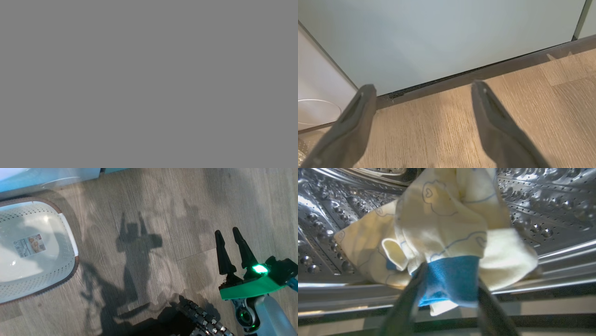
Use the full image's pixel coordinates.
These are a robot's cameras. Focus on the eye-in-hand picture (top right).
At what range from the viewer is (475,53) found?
1.386 feet

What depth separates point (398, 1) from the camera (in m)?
0.29

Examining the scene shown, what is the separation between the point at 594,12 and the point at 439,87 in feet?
1.08

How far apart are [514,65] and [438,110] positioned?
0.20 meters

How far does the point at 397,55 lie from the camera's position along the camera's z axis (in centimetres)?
37.9

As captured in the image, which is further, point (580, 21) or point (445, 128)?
point (445, 128)

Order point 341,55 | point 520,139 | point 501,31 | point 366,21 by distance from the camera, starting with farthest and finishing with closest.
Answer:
point 501,31 → point 341,55 → point 366,21 → point 520,139

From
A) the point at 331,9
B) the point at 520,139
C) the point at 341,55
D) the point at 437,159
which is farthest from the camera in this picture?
the point at 437,159

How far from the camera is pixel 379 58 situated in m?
0.38

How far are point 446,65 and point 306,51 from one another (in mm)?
235

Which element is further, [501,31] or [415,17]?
[501,31]

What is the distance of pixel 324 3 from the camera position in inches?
10.46

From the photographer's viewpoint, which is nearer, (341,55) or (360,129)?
(360,129)

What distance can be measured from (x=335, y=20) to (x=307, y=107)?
0.783 feet

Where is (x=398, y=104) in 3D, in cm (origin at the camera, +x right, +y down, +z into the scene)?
(-11.4, 4.8, 54.2)

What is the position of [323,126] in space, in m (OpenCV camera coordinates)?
(-0.295, 0.102, 0.540)

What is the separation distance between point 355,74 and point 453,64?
0.582ft

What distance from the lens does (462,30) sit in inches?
14.40

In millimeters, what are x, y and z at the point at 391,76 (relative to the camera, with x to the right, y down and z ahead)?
(-103, -14, 419)

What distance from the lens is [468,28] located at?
0.36 metres

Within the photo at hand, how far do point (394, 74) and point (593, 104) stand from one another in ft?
1.26

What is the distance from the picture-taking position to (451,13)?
13.04 inches

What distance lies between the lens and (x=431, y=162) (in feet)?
1.52
